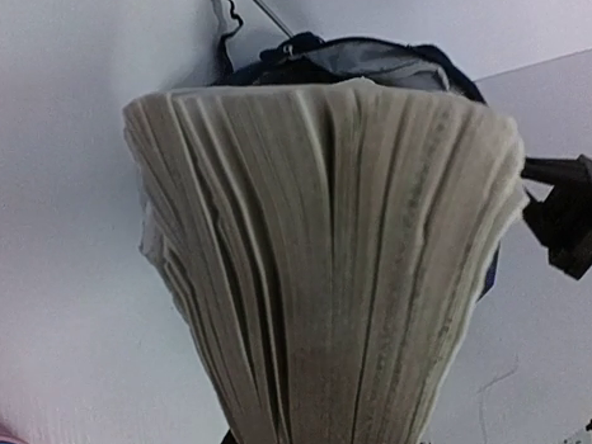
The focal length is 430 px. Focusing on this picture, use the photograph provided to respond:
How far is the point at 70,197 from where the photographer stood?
0.259m

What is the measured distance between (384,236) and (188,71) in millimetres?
393

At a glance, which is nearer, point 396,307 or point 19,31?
point 396,307

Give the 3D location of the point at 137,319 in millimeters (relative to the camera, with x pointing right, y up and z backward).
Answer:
(-113, -70, -291)

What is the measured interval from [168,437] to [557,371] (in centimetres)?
71.0

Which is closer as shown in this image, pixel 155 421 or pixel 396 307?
pixel 396 307

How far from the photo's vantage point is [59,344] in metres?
0.230

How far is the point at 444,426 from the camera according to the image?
76.4cm

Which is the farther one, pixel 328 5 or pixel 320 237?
pixel 328 5

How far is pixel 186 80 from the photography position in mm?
393

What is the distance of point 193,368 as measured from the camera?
328 mm

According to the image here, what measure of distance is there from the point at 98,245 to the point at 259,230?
25.3 cm

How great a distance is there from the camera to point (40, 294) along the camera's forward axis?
0.226m

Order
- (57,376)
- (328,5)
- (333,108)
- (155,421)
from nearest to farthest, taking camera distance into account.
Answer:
(333,108) < (57,376) < (155,421) < (328,5)

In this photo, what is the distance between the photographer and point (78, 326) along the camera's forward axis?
0.245m

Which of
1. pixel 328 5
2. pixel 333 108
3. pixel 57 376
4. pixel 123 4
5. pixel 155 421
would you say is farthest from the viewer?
pixel 328 5

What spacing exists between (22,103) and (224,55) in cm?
27.2

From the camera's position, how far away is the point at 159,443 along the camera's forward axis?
276 mm

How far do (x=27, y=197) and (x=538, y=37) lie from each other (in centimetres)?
90.2

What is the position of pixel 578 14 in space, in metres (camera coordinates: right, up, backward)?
(0.556, 0.402, -0.654)

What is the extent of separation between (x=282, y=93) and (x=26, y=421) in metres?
0.245

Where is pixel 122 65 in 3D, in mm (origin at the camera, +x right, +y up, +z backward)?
(-144, 125, -319)

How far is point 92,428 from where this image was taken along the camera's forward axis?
233 mm
